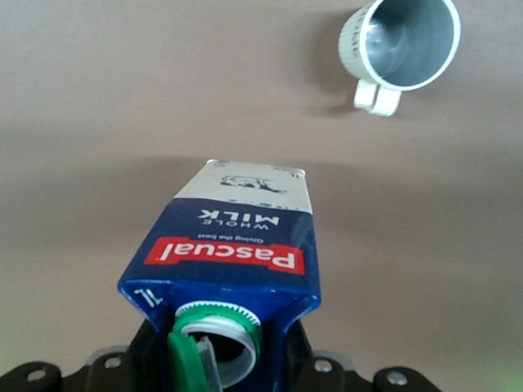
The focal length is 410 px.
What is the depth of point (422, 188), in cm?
47.0
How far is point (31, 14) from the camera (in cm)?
41.4
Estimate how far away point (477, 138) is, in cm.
45.4
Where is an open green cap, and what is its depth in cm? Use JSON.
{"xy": [193, 376], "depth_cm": 12.0}
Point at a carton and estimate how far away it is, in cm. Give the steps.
Position in the image: (227, 260)
Edges: (139, 247), (310, 310)
Apparent size = sqrt((310 - 139)^2 + (310 - 247)^2) = 182 px
Actual size ≈ 6.3 cm
Depth = focal length * actual size / apparent size = 410 * 6.3 / 182 = 14.2 cm
